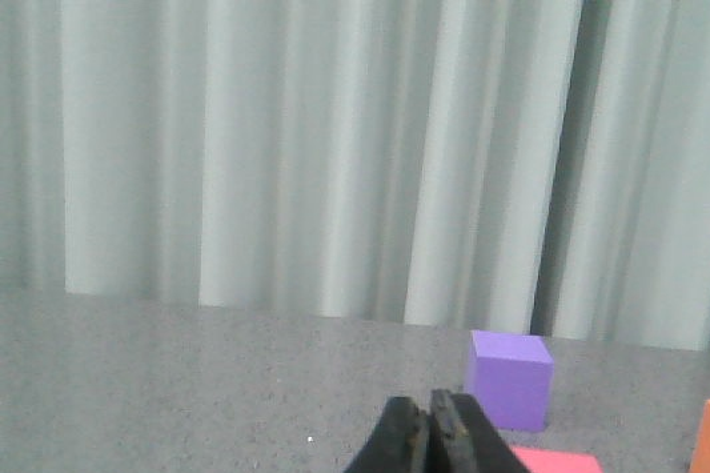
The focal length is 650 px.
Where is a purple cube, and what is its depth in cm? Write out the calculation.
Pixel: (510, 367)
Edges: (503, 428), (513, 334)
Size in pixels = √((513 − 503)² + (428 − 334)²) = 95 px
True size ≈ 7.9 cm
Distance = focal length × true size ÷ size in pixels = 650 × 7.9 ÷ 95 = 54.1 cm
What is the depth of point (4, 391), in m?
0.494
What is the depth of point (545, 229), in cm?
75.0
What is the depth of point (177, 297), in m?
0.756
